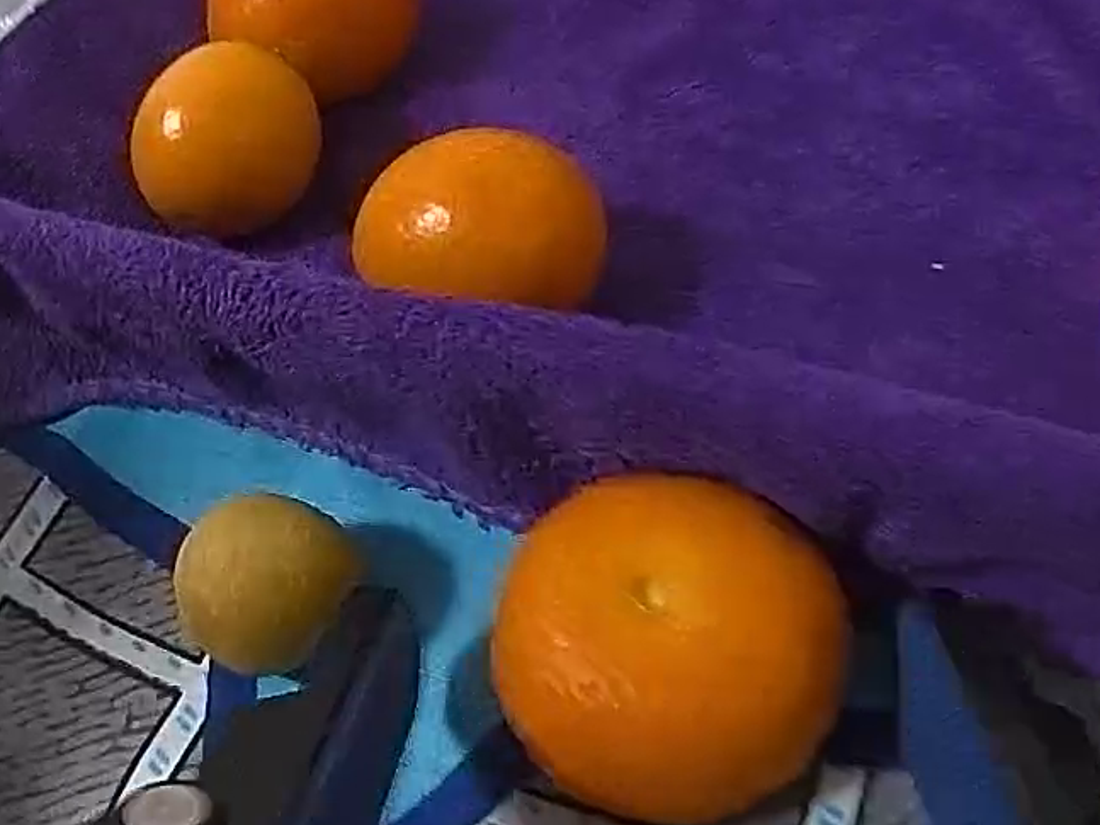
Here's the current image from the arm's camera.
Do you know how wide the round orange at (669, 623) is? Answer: Approx. 4 cm.
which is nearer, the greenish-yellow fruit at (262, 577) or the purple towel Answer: The greenish-yellow fruit.
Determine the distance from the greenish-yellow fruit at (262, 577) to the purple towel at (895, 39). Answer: Approx. 15 cm.
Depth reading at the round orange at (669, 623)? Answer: Approx. 10 cm.
